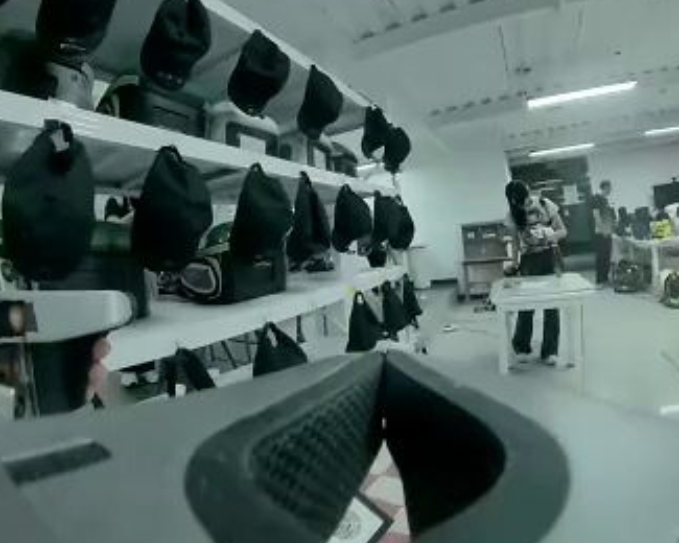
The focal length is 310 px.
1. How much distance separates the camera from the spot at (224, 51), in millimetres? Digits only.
859
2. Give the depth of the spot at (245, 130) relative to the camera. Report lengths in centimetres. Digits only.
96.1
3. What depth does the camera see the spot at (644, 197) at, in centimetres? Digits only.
326.2
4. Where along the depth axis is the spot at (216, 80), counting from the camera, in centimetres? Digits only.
102.2
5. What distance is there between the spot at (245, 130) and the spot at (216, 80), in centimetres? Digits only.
29.8
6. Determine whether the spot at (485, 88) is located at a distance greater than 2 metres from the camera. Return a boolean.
True
